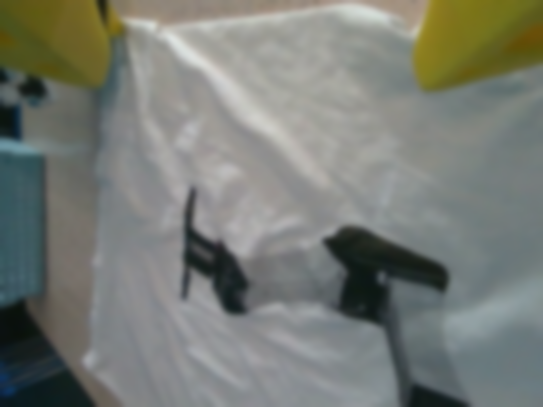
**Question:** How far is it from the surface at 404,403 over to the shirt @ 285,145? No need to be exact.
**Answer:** 189 millimeters

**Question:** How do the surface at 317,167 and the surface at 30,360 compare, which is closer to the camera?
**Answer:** The surface at 317,167

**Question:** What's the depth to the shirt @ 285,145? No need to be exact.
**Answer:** 261 millimeters

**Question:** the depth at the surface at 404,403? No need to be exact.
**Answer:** 221 millimeters

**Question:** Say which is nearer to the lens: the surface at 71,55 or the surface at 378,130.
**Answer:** The surface at 71,55

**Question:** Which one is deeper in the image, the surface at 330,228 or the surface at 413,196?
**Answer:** The surface at 330,228

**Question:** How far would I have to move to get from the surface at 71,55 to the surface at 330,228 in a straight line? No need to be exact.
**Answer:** 195 millimeters

